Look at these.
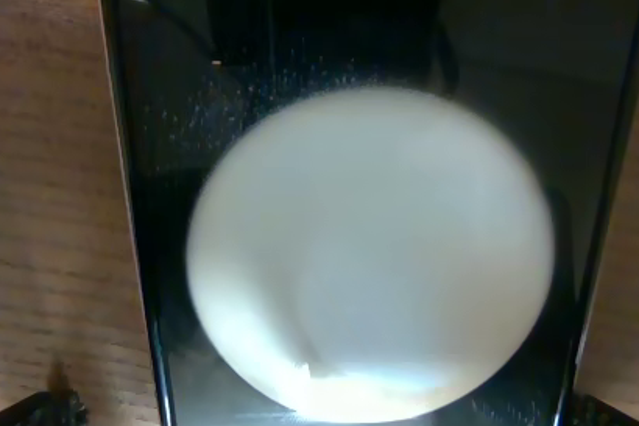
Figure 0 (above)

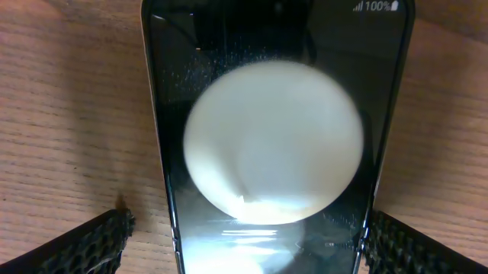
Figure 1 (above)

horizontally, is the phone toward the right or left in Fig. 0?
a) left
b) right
b
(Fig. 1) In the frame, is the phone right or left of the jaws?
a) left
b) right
b
